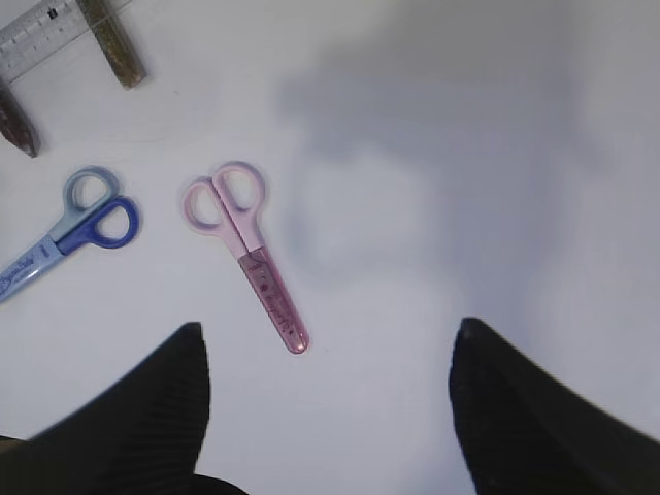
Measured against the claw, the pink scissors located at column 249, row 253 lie left.
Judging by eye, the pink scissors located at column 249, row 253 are 0.308 meters from the camera.
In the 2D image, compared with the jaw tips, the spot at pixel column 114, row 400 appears lower.
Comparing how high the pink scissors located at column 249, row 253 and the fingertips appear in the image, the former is higher.
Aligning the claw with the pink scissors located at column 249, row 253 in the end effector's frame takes 0.045 meters left and 0.068 meters down.
